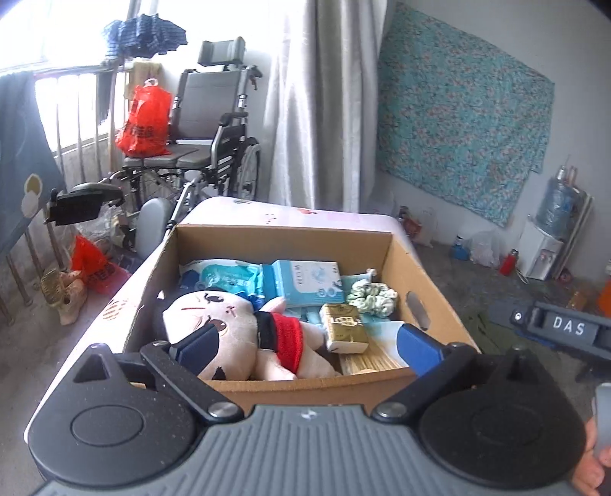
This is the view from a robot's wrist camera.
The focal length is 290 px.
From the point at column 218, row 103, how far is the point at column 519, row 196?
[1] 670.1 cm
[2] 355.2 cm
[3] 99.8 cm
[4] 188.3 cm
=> 4
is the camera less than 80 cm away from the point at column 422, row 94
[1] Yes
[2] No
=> 2
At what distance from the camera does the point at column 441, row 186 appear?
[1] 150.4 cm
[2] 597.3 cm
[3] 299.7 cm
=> 1
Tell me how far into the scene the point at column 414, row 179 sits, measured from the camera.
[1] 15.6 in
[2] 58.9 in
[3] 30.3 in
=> 2
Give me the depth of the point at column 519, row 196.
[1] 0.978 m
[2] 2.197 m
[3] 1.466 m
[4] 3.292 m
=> 3
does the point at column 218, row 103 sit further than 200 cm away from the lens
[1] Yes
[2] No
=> 2
